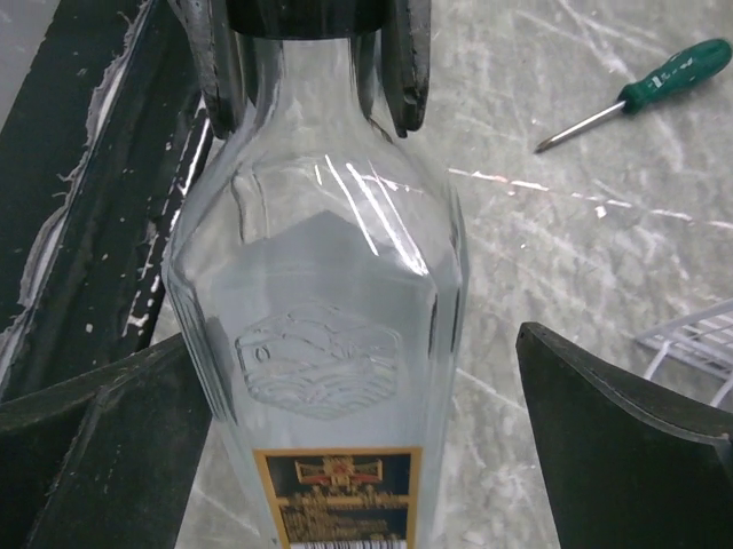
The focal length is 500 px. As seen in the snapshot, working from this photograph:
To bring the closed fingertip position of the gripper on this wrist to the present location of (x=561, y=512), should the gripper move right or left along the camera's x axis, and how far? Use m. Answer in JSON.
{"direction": "right", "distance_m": 0.043}

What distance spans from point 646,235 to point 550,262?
7.1 cm

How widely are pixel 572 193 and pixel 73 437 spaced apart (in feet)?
1.022

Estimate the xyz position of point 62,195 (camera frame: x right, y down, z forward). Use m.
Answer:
(-0.179, -0.047, 0.299)

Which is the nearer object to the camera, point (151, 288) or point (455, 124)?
point (151, 288)

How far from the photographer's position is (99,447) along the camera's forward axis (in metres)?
0.088

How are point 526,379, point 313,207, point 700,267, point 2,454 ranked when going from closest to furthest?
point 2,454, point 313,207, point 526,379, point 700,267

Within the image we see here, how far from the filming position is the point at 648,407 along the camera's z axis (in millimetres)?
80

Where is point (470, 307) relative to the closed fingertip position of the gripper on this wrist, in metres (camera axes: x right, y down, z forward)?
(0.061, 0.002, 0.146)

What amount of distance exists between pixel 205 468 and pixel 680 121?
38.2 cm

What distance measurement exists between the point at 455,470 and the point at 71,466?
0.225m

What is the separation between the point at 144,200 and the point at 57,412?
24.6 cm

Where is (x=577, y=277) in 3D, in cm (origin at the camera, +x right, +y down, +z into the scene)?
(13.2, 0.2, 30.5)

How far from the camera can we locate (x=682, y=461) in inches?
2.49

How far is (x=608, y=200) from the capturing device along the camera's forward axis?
1.053ft

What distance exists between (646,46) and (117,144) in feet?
1.238

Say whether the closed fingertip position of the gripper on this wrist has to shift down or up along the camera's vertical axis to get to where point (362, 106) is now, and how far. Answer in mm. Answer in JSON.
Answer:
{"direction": "up", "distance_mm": 49}

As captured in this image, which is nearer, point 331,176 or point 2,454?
point 2,454

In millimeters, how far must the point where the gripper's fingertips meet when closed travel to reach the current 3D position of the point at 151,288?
187

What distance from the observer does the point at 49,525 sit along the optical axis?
77 millimetres

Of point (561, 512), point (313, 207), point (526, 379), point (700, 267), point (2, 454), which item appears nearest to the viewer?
point (2, 454)

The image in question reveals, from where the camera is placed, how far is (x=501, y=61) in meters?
0.348

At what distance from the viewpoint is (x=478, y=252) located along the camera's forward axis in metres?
0.306

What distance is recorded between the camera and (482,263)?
0.997 feet

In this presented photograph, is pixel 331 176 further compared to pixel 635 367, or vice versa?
pixel 635 367

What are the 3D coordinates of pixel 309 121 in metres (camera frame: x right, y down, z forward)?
(-0.010, -0.028, 0.090)

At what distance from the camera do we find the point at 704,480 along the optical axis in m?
0.058
